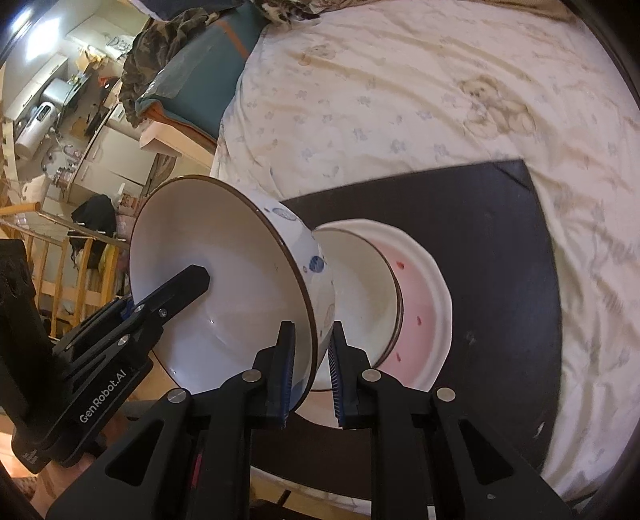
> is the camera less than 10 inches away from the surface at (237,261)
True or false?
true
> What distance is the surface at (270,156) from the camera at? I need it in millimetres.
Around 379 millimetres.
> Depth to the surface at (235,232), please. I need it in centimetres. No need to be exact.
Roughly 12 centimetres from the viewpoint.
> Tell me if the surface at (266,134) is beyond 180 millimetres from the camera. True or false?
true
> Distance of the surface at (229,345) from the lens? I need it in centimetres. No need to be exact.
14 centimetres.
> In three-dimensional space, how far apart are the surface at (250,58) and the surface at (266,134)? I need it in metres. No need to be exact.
I'd say 0.46 metres.
